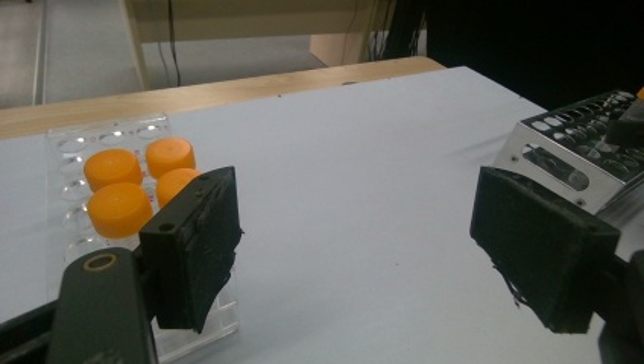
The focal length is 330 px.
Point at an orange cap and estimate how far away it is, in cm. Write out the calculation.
Pixel: (119, 208)
Opposite edges: (111, 186), (128, 235)
Size in the image = sqrt((128 - 111)**2 + (235 - 186)**2) = 52 px
True size ~ 2.1 cm
Distance = focal length * true size / size in the image = 330 * 2.1 / 52 = 13.3 cm
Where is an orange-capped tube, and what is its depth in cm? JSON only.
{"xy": [169, 152], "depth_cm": 15.0}
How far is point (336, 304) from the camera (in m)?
0.237
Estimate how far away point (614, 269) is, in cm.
6.5
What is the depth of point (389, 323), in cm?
23.1
